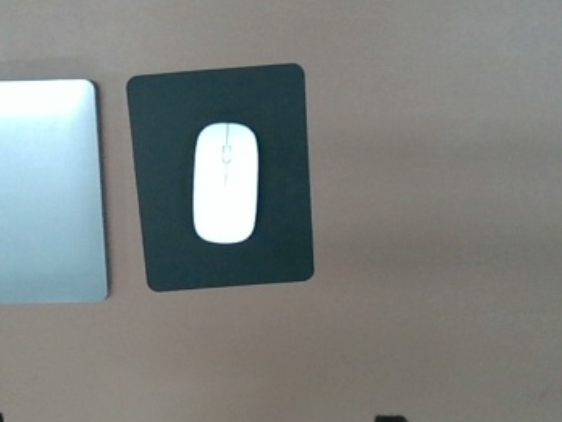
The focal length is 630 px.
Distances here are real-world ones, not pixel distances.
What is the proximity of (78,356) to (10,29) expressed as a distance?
12.59 inches

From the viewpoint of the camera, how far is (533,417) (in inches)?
26.70

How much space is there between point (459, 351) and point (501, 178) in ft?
0.591

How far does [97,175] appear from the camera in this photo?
22.42 inches

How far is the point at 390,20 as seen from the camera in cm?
57.9

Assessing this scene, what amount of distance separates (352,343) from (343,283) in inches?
2.54

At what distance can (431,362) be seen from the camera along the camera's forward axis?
0.653 metres

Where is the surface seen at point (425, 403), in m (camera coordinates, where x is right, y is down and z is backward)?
(0.149, 0.199, -0.662)

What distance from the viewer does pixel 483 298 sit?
64.4 cm

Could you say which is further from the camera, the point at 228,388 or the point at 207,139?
the point at 228,388

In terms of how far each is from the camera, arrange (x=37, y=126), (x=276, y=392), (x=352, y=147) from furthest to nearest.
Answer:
(x=276, y=392) → (x=352, y=147) → (x=37, y=126)

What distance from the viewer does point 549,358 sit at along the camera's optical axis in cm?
66.5

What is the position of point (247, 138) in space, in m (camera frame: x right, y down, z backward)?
(-0.031, -0.066, -0.568)

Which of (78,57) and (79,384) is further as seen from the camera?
(79,384)

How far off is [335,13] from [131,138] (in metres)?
0.218

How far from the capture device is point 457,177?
61.6cm

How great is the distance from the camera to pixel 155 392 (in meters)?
0.629

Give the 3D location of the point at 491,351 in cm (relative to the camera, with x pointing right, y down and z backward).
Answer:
(21.4, 14.3, -65.7)

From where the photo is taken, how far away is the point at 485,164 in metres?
0.616

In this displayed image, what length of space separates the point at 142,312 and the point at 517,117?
15.98 inches

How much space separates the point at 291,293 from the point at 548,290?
25.8cm

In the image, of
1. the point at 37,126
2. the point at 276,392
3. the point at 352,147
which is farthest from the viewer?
the point at 276,392
